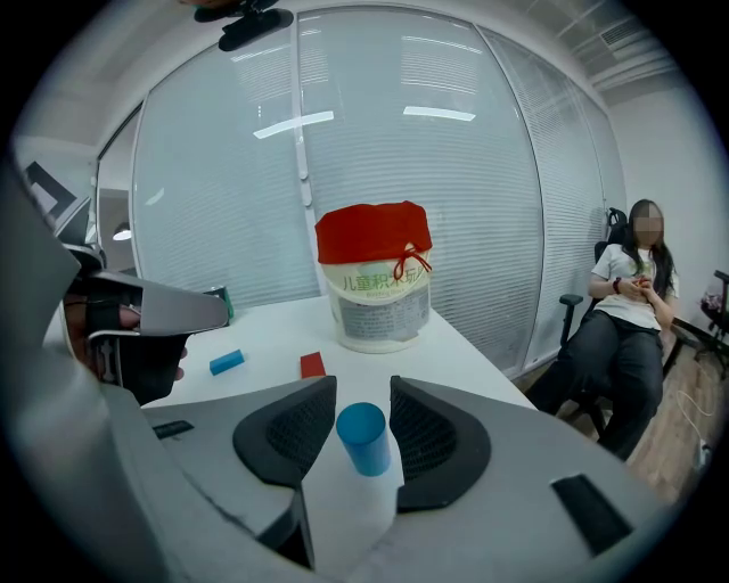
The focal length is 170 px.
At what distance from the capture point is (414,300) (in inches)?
8.57

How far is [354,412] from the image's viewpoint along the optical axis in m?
0.10

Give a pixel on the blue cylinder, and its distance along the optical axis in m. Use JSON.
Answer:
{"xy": [366, 443], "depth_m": 0.068}

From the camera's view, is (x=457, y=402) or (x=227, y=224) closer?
(x=457, y=402)

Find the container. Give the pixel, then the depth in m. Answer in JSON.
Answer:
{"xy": [373, 300], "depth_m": 0.207}

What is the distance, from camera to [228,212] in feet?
1.69

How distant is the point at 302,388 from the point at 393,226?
176mm

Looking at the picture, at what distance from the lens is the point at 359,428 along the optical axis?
7.6 cm

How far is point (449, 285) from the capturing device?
0.63 metres

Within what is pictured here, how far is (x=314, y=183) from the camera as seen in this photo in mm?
514

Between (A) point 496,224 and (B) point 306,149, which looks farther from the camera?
(A) point 496,224

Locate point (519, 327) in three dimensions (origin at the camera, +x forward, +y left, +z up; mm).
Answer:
(721, -824, -194)

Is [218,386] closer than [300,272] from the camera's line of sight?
Yes

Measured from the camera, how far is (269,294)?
0.61m

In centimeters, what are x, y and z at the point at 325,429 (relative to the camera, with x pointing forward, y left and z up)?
(9.2, 2.6, -9.0)

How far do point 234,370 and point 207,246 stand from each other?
610 millimetres

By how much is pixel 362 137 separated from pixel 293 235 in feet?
1.39

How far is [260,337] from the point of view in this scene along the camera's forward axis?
32.4 centimetres

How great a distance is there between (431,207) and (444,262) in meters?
0.21
